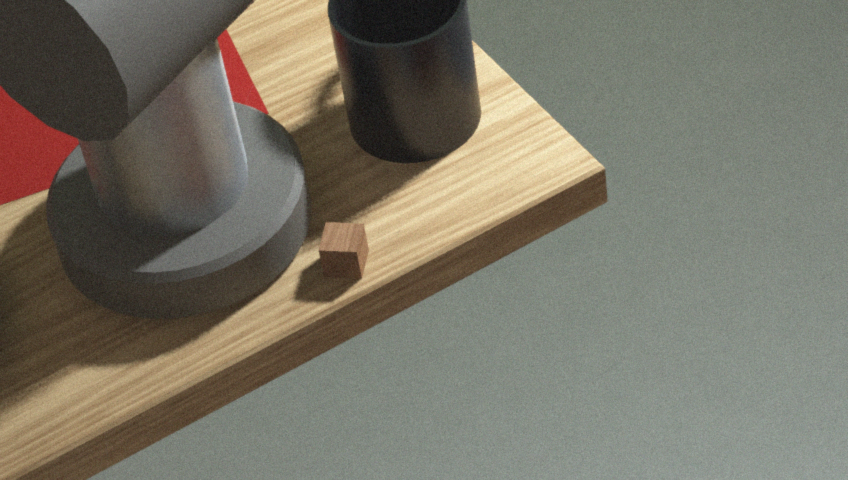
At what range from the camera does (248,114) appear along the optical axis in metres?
1.14

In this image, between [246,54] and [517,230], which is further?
[246,54]

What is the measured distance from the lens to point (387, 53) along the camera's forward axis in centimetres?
109.6

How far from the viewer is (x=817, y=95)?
8.148 feet

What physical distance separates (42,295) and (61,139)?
4.74 inches

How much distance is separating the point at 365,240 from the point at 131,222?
0.399 ft

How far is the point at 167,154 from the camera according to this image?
104.6cm

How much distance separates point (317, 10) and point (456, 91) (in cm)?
15.7

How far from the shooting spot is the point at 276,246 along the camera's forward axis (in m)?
1.09

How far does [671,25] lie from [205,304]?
1.60 meters

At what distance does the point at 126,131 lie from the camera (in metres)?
1.03

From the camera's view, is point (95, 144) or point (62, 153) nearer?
point (95, 144)

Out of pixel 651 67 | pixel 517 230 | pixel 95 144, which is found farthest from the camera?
pixel 651 67

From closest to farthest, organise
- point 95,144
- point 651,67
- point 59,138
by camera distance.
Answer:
point 95,144 → point 59,138 → point 651,67

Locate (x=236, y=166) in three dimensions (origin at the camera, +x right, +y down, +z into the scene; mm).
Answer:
(-97, -38, 1089)

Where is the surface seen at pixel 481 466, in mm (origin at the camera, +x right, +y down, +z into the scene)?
(59, 232, 2161)

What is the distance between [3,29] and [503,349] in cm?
132.5

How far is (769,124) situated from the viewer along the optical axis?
8.068ft

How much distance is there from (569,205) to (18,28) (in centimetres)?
32.0

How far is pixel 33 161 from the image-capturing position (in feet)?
3.90

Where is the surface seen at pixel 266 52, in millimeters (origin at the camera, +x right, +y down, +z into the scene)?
(-92, -110, 1232)

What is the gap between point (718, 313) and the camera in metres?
2.27
